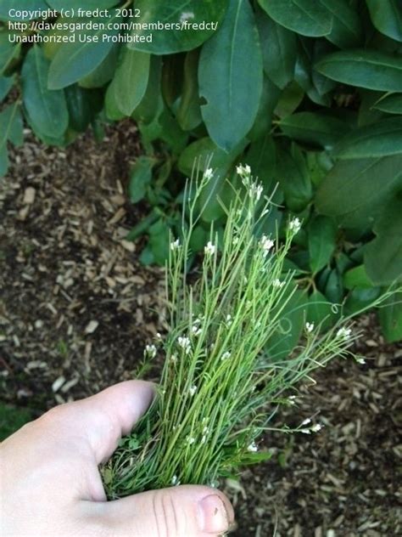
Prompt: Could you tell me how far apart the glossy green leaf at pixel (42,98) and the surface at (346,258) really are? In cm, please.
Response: Straight line: 35 cm.

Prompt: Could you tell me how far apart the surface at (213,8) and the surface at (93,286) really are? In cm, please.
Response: Straight line: 67 cm.

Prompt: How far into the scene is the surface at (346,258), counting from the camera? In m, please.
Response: Around 1.10 m.

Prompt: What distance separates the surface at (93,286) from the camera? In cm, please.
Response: Close to 140 cm.

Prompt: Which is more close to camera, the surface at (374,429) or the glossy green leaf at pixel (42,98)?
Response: The closer one is the glossy green leaf at pixel (42,98).

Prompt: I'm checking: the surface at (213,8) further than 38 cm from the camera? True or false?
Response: true

